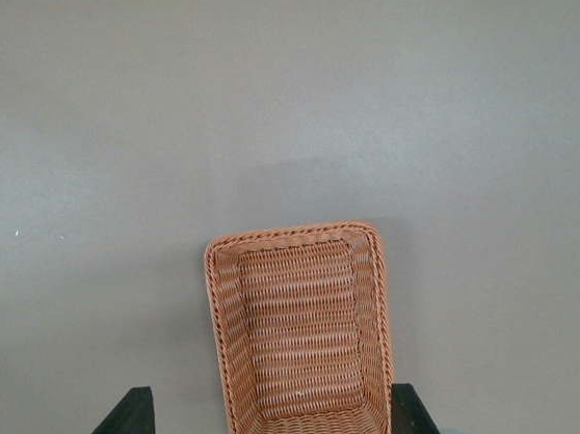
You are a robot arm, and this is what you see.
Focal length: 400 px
Query: lateral offset of the basket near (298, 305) from the end effector's fingertips. Answer in a sentence.
Result: Taken left-right from the claw, the basket is located 13 millimetres right.
Query: remaining TCP advance to the basket? Answer in a sentence.
Result: The axial distance from the jaws to the basket is 440 millimetres.
